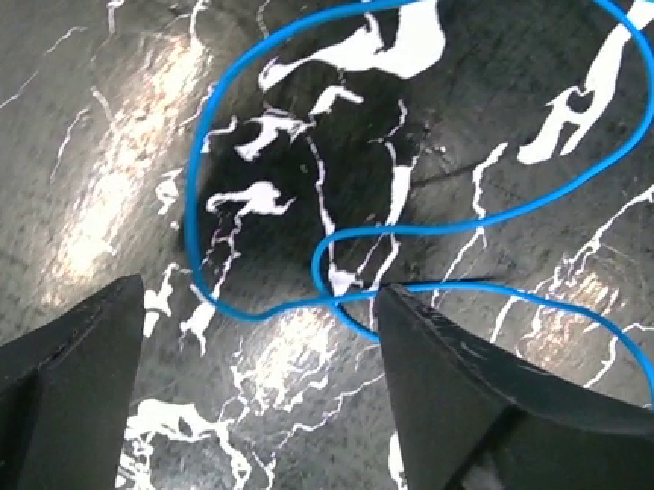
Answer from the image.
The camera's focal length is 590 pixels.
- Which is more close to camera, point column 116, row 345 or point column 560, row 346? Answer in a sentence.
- In the depth comparison of point column 116, row 345 and point column 560, row 346, the closer one is point column 116, row 345.
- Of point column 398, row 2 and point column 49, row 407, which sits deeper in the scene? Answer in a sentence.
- In this photo, of point column 398, row 2 and point column 49, row 407, the more distant one is point column 398, row 2.
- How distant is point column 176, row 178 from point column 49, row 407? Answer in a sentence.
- The segment joining point column 49, row 407 and point column 176, row 178 has a length of 9.3 cm.
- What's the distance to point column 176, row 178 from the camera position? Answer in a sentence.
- Point column 176, row 178 has a depth from the camera of 16.4 cm.
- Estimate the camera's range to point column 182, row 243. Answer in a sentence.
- Point column 182, row 243 lies at roughly 16.9 cm from the camera.
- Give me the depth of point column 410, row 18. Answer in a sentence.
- The camera sees point column 410, row 18 at a depth of 15.4 cm.
